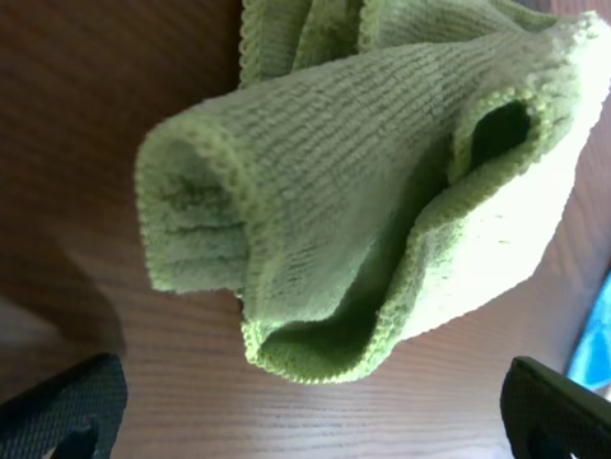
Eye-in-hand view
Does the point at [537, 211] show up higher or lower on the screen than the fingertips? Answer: Higher.
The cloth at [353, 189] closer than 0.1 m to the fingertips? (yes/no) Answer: Yes.
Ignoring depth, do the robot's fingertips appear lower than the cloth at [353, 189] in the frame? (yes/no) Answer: Yes.
